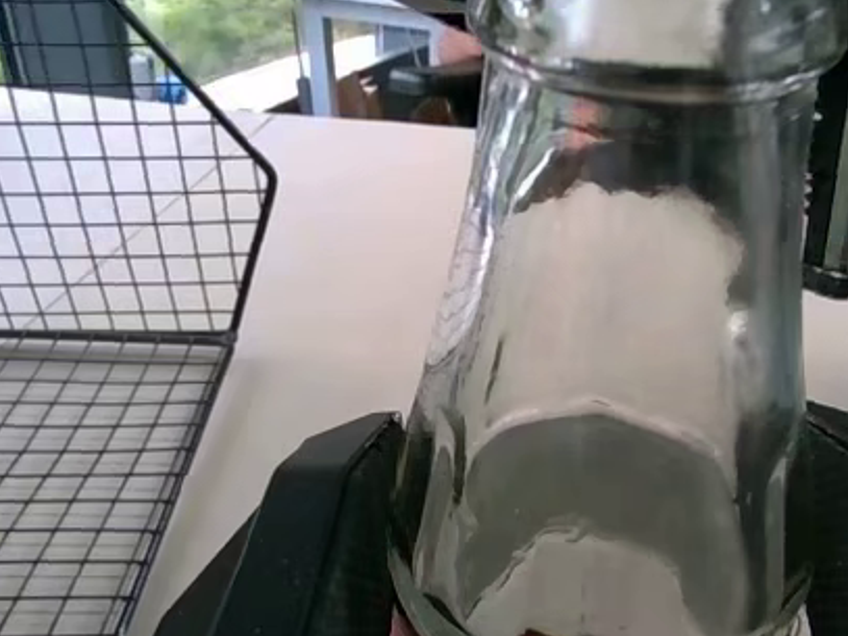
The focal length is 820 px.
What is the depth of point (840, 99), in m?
0.128
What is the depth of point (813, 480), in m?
0.086
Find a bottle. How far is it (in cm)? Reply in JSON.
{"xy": [646, 109], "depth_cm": 6.9}
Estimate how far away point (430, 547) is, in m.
0.082
